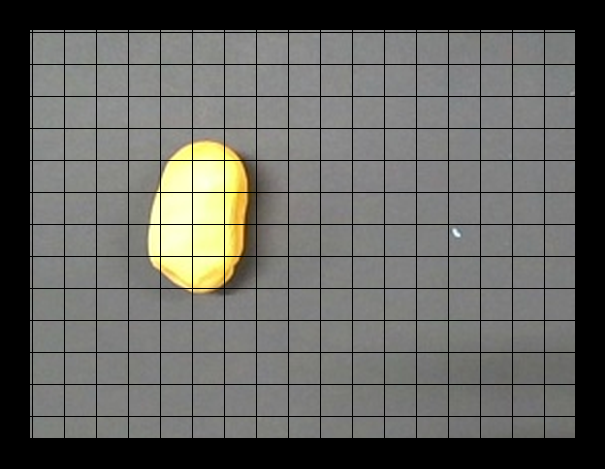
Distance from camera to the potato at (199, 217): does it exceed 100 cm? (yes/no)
no
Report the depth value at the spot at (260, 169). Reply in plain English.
The distance between the lens and the spot at (260, 169) is 52.4 cm.
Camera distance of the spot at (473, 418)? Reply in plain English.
The range from the camera to the spot at (473, 418) is 52.0 cm.
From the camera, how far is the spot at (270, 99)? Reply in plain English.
Judging by eye, the spot at (270, 99) is 52.0 cm from the camera.
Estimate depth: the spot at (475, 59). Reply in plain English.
From the lens, the spot at (475, 59) is about 50.3 cm away.
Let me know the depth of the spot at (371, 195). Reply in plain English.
Relative to the camera, the spot at (371, 195) sits at a depth of 51.7 cm.
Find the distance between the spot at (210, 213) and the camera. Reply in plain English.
The distance from the camera to the spot at (210, 213) comes out to 48.2 cm.
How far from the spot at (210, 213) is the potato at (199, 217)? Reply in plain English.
Going straight from the potato at (199, 217) to the spot at (210, 213) covers 0.6 cm.
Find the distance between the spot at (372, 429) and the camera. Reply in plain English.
The spot at (372, 429) lies at roughly 52.8 cm from the camera.
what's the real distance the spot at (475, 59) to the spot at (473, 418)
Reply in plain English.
The estimated distance from the spot at (473, 418) to the spot at (475, 59) is 23.8 cm.
